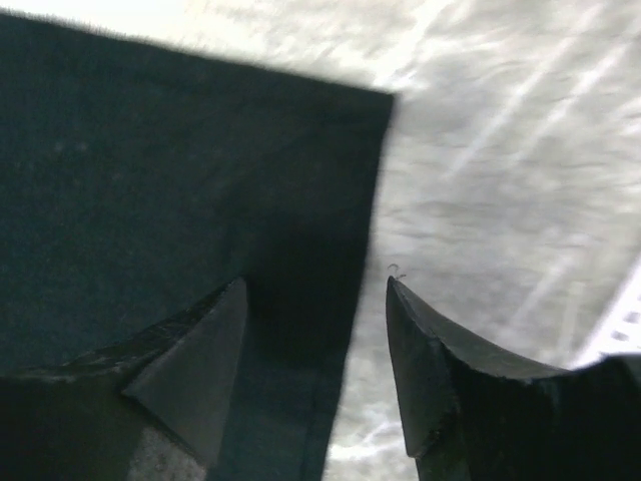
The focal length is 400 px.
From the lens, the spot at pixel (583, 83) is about 15cm away.
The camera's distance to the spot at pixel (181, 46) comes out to 13cm.
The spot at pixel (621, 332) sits 19cm from the camera.
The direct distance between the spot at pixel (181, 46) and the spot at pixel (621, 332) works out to 22cm.
